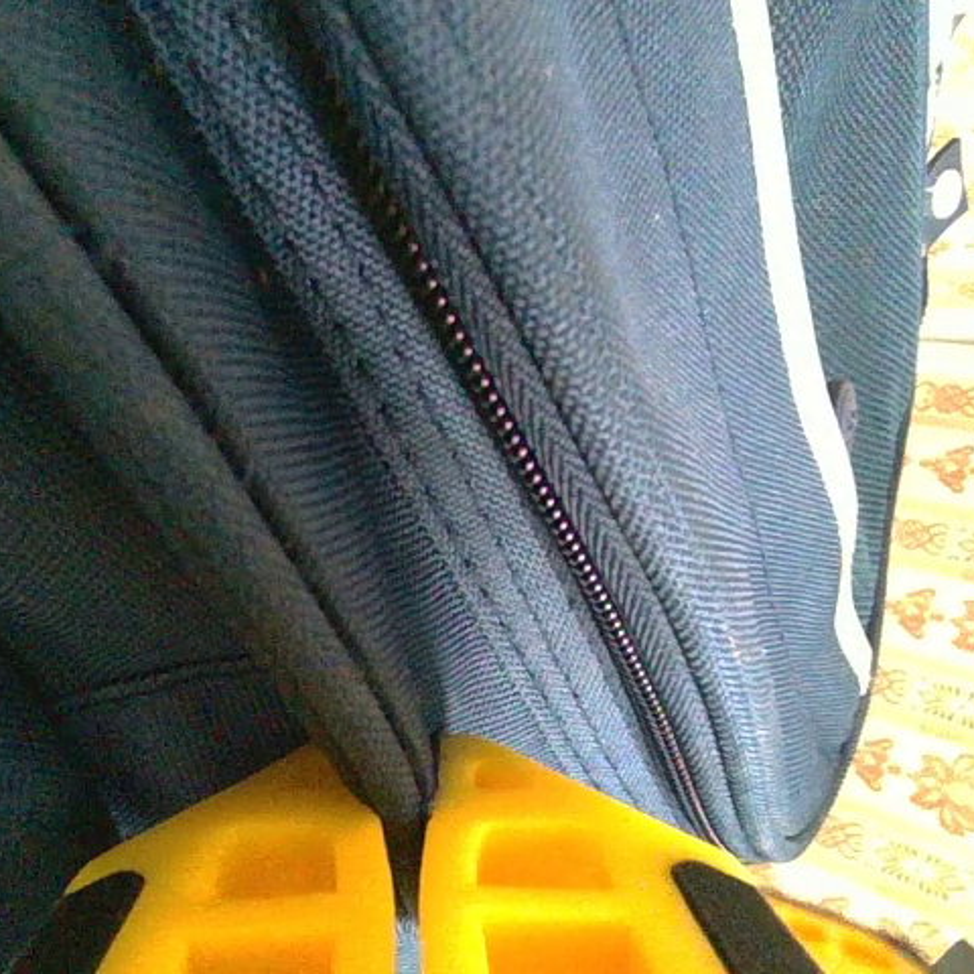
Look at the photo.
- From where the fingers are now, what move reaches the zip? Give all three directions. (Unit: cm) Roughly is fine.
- To get to the zip: 0 cm to the left, 7 cm up and 0 cm back.
